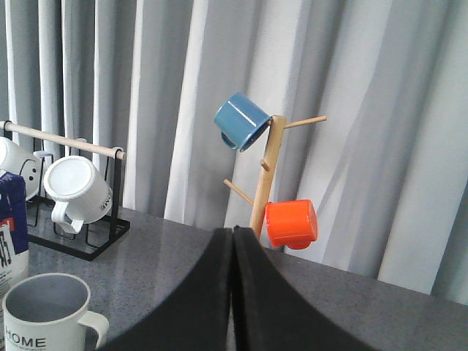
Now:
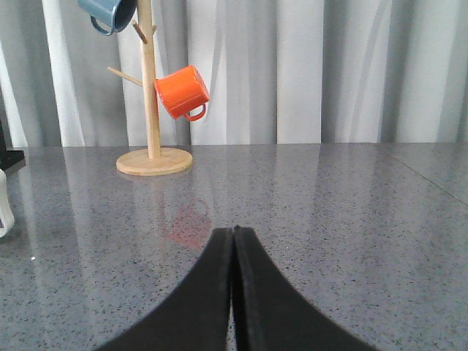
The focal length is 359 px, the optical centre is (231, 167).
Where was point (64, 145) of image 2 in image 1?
[166, 217]
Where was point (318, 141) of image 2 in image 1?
[427, 291]
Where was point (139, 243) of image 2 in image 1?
out of view
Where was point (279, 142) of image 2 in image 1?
[380, 279]
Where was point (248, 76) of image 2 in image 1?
[364, 204]
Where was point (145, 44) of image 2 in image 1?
[266, 172]
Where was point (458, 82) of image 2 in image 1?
out of view
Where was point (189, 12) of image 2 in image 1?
[317, 129]
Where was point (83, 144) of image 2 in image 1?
[182, 221]
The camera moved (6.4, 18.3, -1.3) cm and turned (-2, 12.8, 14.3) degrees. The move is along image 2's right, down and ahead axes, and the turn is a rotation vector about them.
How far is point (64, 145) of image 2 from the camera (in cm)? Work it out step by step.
Match in image 1: (166, 217)
Lens distortion: small
Corrected for the turn = (166, 217) rotated by (2, -12.8, -14.3) degrees = (94, 233)
Disparity in y = 233 - 145 = 88 px
Pixels from centre = 233 - 167 = 66 px
Depth = (focal length × move down - pixels from centre × move ahead) / disparity = (359 × 18.3 - 66 × (-1.3)) / 88 = (6569.7 - (-85.8)) / 88 = 6655.5 / 88 = 75.6 cm
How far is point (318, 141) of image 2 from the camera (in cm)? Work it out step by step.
Match in image 1: (427, 291)
Lens distortion: small
Corrected for the turn = (427, 291) rotated by (2, -12.8, -14.3) degrees = (352, 229)
Disparity in y = 229 - 141 = 88 px
Pixels from centre = 229 - 167 = 62 px
Depth = (focal length × move down - pixels from centre × move ahead) / disparity = (359 × 18.3 - 62 × (-1.3)) / 88 = (6569.7 - (-80.6)) / 88 = 6650.3 / 88 = 75.6 cm
